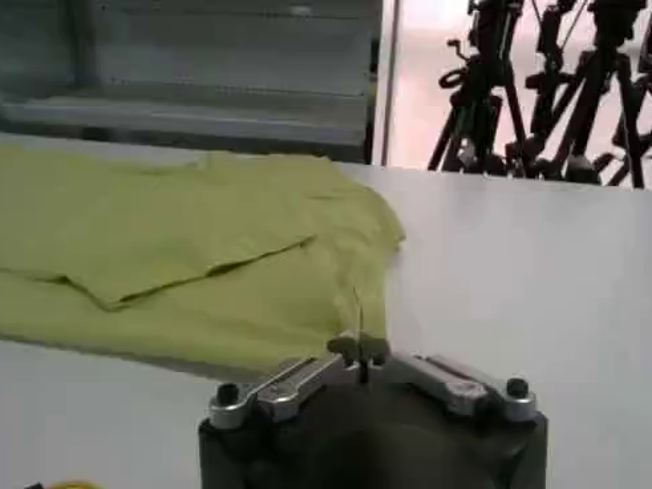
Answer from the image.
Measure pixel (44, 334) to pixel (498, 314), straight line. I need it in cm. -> The distance is about 26.4 centimetres.
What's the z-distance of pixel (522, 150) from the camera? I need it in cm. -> 101.0 centimetres.
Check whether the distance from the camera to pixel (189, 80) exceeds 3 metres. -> Nope
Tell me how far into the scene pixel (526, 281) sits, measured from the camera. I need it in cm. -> 31.0 centimetres from the camera.
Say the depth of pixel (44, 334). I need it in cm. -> The camera is 24.4 centimetres from pixel (44, 334).
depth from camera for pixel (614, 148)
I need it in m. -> Around 1.159 metres.
